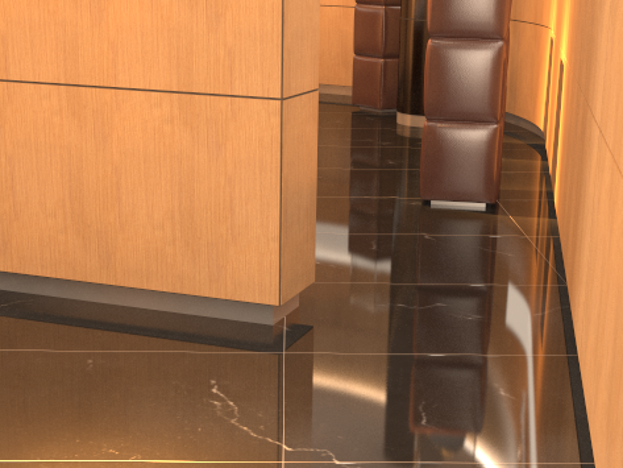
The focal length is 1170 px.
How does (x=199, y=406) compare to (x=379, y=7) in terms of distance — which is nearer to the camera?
(x=199, y=406)

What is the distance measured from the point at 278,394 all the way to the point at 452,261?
2.05m

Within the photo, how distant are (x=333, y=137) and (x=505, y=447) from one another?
20.8 feet

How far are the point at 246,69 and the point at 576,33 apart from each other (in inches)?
78.0

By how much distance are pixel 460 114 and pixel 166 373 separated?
11.0ft

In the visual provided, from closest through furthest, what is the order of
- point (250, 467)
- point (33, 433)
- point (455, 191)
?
point (250, 467) < point (33, 433) < point (455, 191)

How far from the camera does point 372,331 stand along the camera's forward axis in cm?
475

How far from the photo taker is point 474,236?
21.0ft

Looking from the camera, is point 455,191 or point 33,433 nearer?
point 33,433

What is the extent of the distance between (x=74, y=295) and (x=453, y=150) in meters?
2.82

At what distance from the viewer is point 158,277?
16.0 ft

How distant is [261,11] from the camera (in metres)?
4.48

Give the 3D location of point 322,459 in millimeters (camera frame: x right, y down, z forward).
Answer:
(32, 685, 3524)

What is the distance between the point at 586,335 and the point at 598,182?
1.67 ft

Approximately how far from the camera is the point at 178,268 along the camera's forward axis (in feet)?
15.9

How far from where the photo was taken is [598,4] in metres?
4.35

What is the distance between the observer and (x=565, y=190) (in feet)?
18.8

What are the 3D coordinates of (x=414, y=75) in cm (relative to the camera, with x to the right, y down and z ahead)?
(91, -140, 1042)

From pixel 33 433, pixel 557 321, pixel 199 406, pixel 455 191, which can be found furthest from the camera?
pixel 455 191

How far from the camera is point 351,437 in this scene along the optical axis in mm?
3694

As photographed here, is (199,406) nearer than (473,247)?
Yes

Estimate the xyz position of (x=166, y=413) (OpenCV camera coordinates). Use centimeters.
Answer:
(-48, 59, 386)

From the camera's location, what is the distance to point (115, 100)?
4776 mm
